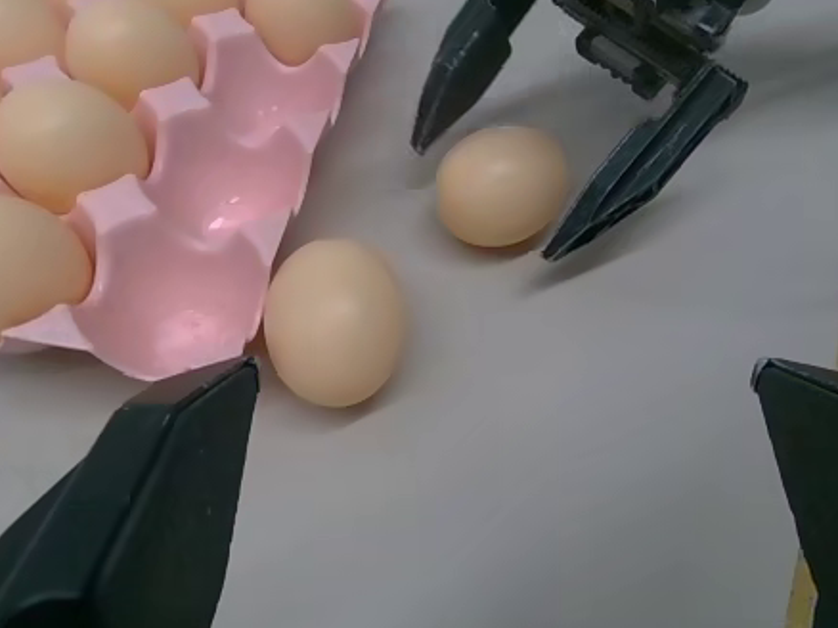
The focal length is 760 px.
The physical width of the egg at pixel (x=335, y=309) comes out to 3.7 cm.
